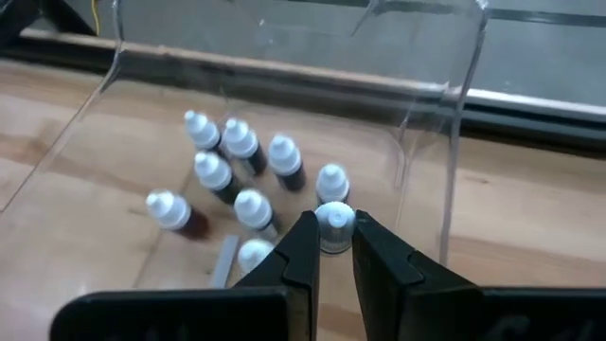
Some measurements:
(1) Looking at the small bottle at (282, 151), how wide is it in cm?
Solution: approximately 1.8 cm
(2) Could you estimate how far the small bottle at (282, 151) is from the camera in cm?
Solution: approximately 16.9 cm
